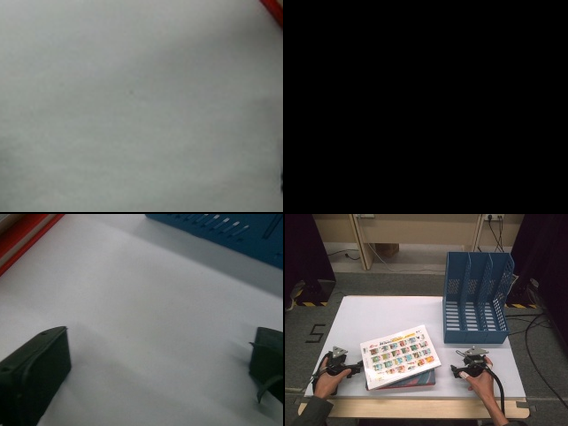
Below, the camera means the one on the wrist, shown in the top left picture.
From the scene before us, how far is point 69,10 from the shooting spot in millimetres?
126

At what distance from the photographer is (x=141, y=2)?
0.428 ft

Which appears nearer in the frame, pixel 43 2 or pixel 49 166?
pixel 49 166

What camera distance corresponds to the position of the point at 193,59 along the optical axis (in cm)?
12.2

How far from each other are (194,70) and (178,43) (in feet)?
0.035

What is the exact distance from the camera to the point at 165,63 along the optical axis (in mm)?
120

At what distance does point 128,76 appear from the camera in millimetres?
117

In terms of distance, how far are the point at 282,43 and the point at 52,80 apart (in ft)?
0.233

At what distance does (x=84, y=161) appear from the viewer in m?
0.104

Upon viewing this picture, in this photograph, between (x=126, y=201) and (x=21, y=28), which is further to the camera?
(x=21, y=28)

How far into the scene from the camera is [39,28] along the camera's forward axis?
122 millimetres

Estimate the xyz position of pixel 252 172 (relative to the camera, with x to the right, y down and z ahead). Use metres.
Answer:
(0.028, 0.017, 0.108)

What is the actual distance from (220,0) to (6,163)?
84 mm

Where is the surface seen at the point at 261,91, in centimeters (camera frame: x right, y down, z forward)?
(3.4, -0.4, 11.9)

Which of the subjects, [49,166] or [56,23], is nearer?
[49,166]

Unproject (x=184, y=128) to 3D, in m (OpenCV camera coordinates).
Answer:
(0.011, 0.006, 0.111)

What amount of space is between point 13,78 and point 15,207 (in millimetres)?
37

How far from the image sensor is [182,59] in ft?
0.399

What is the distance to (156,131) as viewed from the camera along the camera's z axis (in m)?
0.110

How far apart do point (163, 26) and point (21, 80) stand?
0.047m

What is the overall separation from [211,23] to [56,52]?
0.050 metres
